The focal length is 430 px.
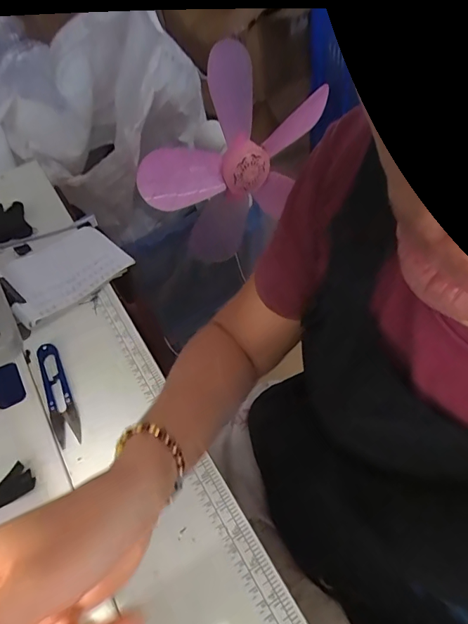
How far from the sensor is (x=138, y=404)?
42.4cm

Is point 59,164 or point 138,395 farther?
point 59,164

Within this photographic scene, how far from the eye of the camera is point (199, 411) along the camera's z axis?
1.074ft

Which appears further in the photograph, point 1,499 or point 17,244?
point 17,244

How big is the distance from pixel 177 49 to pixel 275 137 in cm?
20.0

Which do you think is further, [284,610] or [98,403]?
[98,403]

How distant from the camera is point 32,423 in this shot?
41.5cm

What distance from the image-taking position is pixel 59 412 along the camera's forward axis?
0.429 m

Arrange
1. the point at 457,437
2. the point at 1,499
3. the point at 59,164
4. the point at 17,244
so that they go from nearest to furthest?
the point at 457,437
the point at 1,499
the point at 17,244
the point at 59,164

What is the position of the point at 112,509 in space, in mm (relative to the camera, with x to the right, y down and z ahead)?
(-57, 93, 204)

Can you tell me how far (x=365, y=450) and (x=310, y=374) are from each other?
2.43 inches

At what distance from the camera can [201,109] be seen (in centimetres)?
75.7

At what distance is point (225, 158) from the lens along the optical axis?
0.575 m

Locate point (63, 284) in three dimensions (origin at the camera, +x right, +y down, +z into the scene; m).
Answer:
(-0.203, -0.032, 0.514)

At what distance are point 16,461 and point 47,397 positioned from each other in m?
0.068

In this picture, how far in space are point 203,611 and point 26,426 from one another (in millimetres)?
228

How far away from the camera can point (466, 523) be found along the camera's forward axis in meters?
0.230

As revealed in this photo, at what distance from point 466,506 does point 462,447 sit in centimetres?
3.6

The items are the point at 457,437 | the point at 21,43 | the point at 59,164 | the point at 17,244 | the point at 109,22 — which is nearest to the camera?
the point at 457,437

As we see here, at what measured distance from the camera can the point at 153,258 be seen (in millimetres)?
824

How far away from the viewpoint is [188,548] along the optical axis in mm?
348

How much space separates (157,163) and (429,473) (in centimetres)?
45.8

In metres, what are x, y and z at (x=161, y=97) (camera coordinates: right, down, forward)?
(-0.104, -0.308, 0.619)
